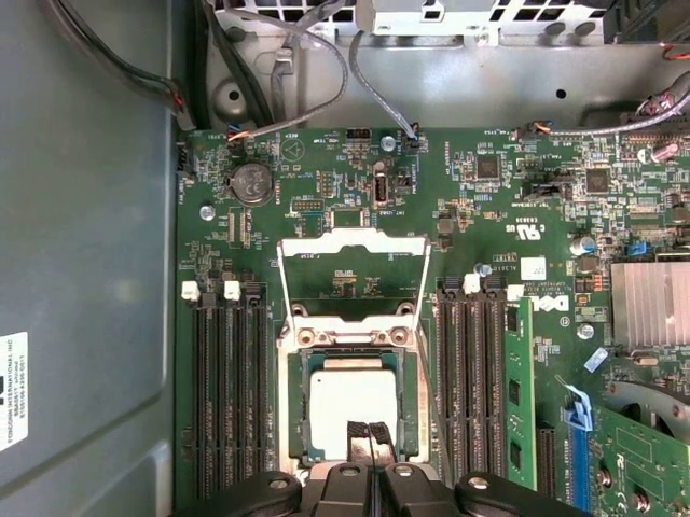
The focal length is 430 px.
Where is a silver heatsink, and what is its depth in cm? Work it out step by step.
Location: (649, 305)
Endpoints: (650, 263), (650, 345)
Size in pixels = 345 − 263 = 82 px
Real size ≈ 4.1 cm
Distance from the camera = focal length × real size ÷ size in pixels = 430 × 4.1 ÷ 82 = 21.5 cm
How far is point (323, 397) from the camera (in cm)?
20.8
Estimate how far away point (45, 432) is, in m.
0.13
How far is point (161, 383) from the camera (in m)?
0.21
